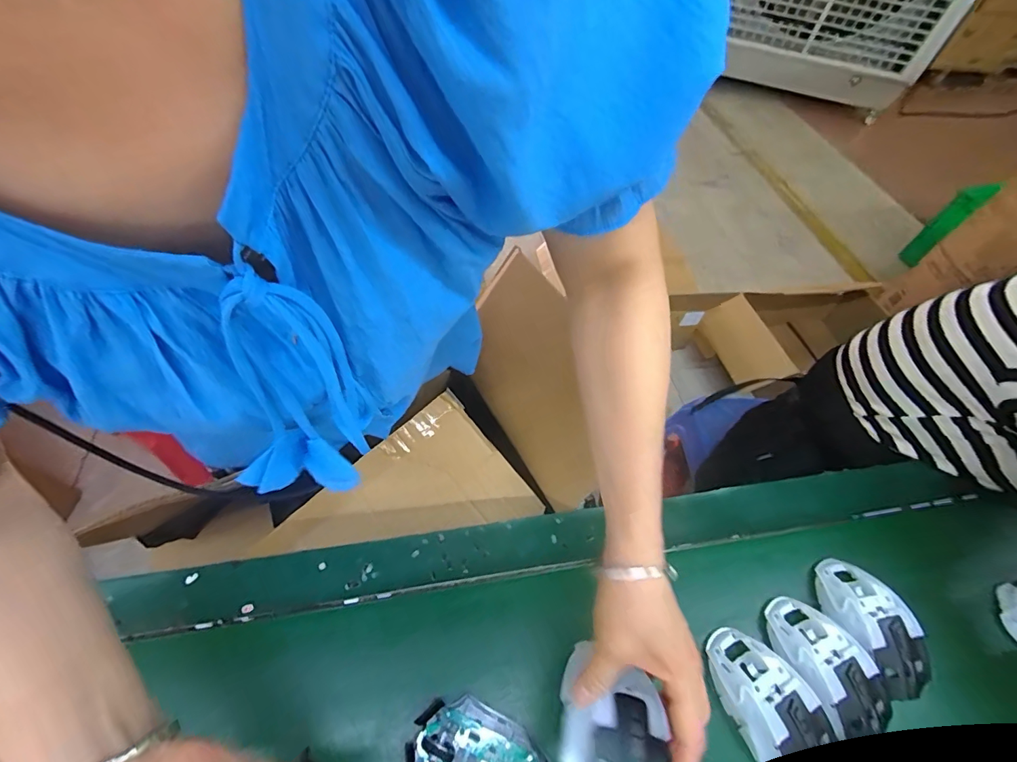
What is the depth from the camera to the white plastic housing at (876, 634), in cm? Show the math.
Edges: (824, 558), (925, 685)
Physical size parallel to the image plane: about 15.4 cm
Apparent size = sqrt((925 - 824)^2 + (685 - 558)^2) = 162 px
Focal length: about 440 px
Depth = focal length * physical size / apparent size = 440 * 15.4 / 162 = 41.8 cm
